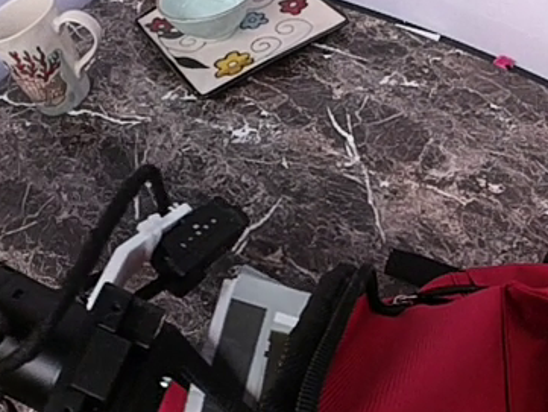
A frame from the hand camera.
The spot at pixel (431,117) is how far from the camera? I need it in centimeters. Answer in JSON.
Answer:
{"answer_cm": 52.8}
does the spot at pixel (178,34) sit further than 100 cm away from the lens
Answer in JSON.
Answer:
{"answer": false}
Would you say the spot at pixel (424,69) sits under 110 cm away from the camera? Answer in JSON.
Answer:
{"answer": true}
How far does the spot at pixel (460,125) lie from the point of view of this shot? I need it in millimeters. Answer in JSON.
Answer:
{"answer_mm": 518}
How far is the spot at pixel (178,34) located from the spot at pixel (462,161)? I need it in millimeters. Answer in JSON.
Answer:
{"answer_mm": 385}
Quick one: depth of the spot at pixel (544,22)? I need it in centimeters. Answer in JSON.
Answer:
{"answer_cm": 51.1}
